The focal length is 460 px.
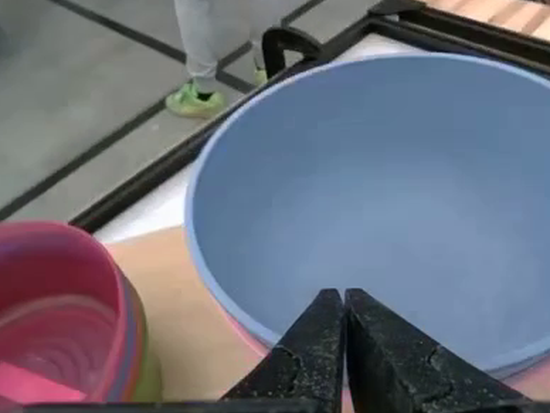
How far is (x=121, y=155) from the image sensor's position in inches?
79.95

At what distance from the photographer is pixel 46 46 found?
2.81 m

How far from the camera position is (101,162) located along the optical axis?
2.01 meters

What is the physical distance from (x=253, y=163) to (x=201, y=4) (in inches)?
67.87

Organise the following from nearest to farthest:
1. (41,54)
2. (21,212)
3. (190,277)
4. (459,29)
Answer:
(190,277) < (459,29) < (21,212) < (41,54)

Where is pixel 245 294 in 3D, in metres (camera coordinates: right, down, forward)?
(-0.010, 0.031, 0.160)

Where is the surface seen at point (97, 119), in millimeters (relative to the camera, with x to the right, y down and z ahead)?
(-835, -405, 2231)

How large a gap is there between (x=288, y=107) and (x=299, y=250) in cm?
5.9

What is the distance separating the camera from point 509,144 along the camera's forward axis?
180 millimetres

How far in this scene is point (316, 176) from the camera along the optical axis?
0.674 ft

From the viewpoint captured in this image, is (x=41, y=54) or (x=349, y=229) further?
(x=41, y=54)

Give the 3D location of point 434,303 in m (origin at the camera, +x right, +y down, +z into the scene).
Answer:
(0.063, 0.038, 0.177)

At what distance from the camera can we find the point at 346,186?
20.8 cm

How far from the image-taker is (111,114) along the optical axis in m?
2.25

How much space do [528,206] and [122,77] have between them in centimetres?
252.7

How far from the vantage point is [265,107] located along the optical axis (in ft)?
0.60

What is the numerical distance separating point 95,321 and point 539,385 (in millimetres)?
200

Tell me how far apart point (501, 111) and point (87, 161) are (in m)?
2.07

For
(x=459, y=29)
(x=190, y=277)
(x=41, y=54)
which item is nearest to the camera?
(x=190, y=277)

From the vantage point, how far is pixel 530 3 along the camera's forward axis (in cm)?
67.3

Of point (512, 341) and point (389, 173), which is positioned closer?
point (512, 341)

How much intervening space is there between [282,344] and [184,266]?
7.65 inches

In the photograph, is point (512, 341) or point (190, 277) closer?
point (512, 341)
